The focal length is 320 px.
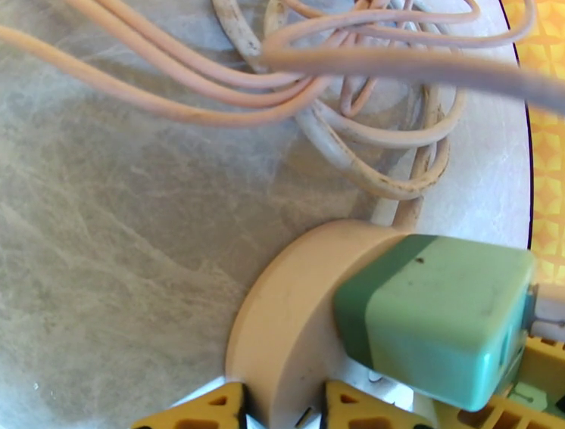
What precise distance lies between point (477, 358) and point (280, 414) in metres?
0.057

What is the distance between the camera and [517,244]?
1.031ft

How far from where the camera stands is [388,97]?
12.8cm

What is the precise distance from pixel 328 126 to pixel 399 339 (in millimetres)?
64

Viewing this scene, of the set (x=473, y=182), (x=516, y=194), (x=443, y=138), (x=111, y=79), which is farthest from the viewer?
(x=516, y=194)

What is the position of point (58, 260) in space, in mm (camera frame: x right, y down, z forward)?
(-56, 11, 64)

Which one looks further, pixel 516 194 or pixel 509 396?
pixel 516 194

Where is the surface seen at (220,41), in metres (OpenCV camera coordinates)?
(-0.018, -0.051, 0.082)

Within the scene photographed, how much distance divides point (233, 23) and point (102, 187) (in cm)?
6.0

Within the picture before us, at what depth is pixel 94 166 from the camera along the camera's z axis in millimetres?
68

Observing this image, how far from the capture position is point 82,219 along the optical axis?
68 millimetres

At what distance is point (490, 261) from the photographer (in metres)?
0.071

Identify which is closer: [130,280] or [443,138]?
[130,280]

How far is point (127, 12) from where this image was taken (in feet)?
0.206

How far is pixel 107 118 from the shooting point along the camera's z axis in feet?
0.224

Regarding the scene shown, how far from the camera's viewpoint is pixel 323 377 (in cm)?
8.6

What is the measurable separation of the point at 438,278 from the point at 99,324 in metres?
0.090
